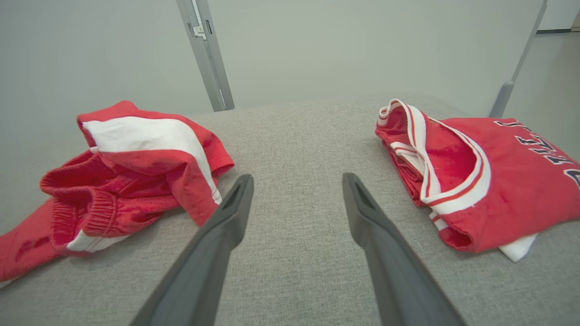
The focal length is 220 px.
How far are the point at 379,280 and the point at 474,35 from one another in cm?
90.8

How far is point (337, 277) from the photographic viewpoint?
16.1cm

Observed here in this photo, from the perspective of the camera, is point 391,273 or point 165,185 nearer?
point 391,273

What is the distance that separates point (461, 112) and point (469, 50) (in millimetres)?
519

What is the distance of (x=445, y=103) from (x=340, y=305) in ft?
1.298

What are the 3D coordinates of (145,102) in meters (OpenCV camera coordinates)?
(-0.465, -0.194, 0.713)

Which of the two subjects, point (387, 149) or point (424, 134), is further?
point (387, 149)

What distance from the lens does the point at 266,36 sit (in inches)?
24.98

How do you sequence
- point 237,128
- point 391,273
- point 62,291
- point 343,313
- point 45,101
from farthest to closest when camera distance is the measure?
point 45,101
point 237,128
point 62,291
point 343,313
point 391,273

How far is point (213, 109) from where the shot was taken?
2.440 feet

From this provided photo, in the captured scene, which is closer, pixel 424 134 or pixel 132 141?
pixel 132 141

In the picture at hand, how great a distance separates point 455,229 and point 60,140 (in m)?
0.603

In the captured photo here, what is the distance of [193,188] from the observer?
18.2 centimetres

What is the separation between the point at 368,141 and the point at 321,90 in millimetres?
495

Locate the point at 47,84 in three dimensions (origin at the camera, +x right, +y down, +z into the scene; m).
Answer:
(-0.758, -0.243, 0.658)

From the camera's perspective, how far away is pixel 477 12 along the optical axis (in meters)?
0.619

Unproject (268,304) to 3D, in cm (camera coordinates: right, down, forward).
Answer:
(-1.4, 9.8, 15.2)

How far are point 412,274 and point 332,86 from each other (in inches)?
28.87

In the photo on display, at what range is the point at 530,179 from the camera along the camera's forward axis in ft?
0.607

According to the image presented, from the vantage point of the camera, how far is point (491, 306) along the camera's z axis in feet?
0.456

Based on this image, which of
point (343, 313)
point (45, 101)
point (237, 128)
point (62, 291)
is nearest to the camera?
point (343, 313)

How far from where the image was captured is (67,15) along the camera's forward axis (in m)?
0.557

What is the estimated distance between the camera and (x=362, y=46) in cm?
66.5
